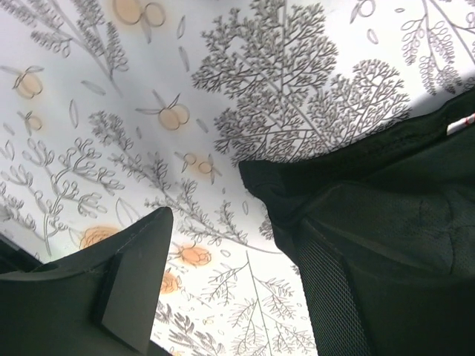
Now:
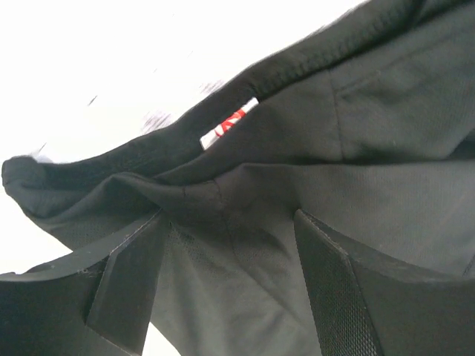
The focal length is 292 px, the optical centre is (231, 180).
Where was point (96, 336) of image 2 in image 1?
on the gripper
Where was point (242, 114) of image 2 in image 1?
out of view
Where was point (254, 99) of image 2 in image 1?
out of view
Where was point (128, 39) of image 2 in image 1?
out of view
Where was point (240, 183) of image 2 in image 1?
out of view
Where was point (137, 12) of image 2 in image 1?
out of view
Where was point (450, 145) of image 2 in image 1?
out of view
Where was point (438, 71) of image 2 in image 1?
out of view
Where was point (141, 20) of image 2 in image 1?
out of view
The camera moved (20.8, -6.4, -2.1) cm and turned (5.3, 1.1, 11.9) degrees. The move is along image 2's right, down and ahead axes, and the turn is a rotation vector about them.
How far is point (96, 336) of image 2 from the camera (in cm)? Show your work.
Same point in image 1: it moves with the camera, so can't triangulate
Depth by eye ≈ 7.5 cm
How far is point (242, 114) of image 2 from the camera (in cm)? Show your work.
Same point in image 1: out of view, so can't triangulate
Depth by eye ≈ 12.6 cm
